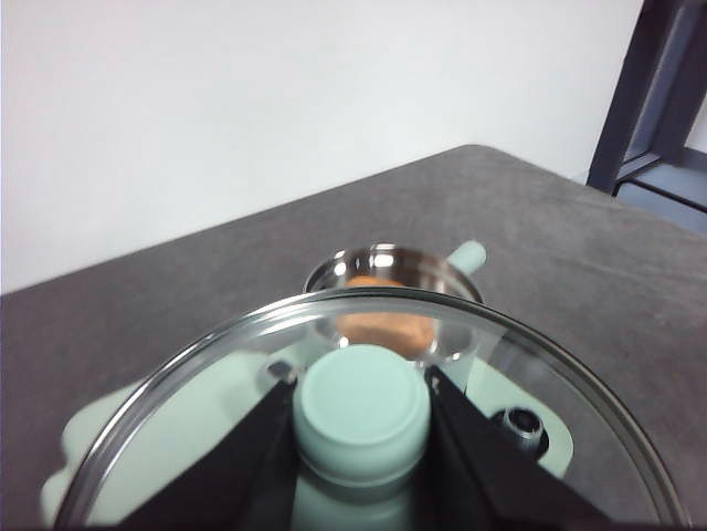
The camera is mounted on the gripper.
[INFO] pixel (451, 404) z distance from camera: 99 mm
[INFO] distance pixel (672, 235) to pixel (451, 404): 888 mm
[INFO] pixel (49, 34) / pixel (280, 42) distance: 286 mm
